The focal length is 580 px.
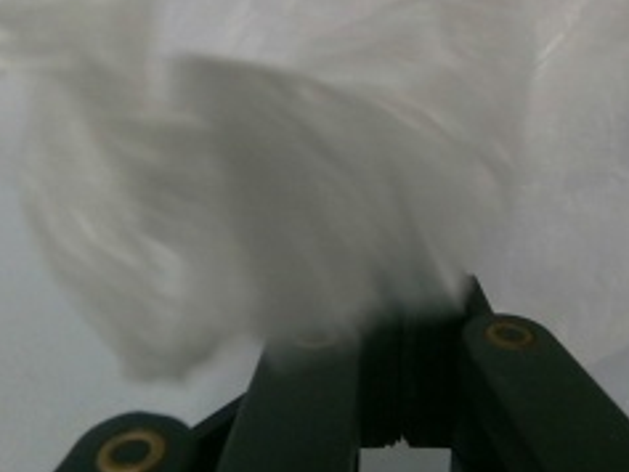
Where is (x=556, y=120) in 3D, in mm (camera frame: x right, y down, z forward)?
(55, -26, 129)

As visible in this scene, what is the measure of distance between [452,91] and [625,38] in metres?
0.05

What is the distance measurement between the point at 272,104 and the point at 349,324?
51 mm

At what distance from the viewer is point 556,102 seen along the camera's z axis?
0.424 feet

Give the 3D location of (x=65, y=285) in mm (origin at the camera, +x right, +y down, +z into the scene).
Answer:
(-50, 10, 117)

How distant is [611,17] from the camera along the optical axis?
0.425ft

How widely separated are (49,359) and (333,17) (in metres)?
0.10

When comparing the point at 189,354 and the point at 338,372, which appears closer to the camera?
the point at 338,372

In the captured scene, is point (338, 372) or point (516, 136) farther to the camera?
point (516, 136)

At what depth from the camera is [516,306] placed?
0.13 meters

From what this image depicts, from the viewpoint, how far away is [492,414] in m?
0.06

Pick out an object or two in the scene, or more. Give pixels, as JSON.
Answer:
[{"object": "crumpled film", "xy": [293, 155]}]

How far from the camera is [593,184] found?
13.2 cm

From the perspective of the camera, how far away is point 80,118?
12.4cm

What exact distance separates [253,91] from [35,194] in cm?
5.2

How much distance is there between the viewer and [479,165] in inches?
4.83

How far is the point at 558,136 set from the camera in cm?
12.9

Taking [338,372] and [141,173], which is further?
[141,173]
